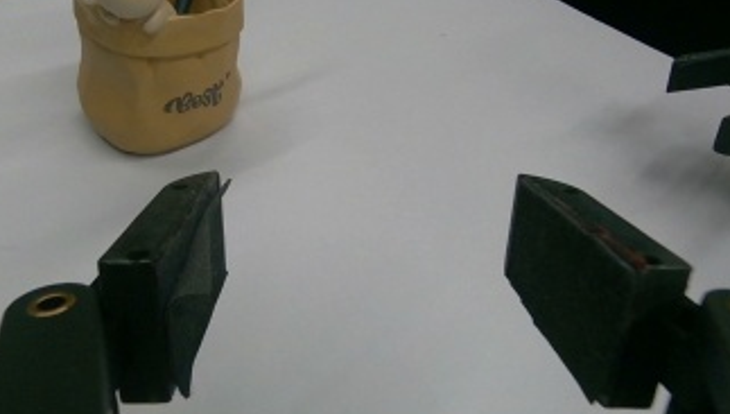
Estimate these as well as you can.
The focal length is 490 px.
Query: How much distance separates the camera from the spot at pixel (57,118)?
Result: 25.0 cm.
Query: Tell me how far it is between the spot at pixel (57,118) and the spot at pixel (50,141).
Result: Close to 1.8 cm.
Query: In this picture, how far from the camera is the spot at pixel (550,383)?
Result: Estimated at 22.5 cm.
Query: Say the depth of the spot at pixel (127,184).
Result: About 23.4 cm.
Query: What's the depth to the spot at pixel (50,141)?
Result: Its depth is about 23.9 cm.
